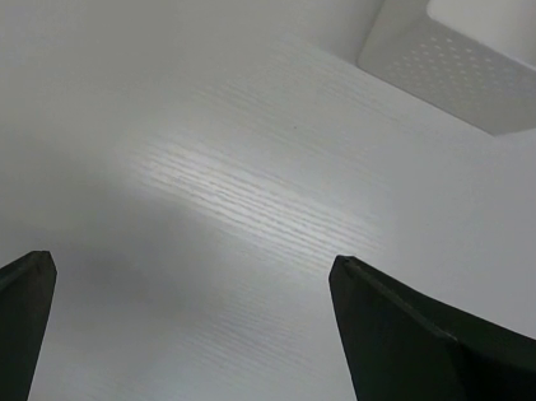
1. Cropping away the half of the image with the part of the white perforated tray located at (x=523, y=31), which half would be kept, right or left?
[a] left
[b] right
a
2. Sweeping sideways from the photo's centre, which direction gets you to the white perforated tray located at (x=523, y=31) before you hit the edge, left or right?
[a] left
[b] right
b
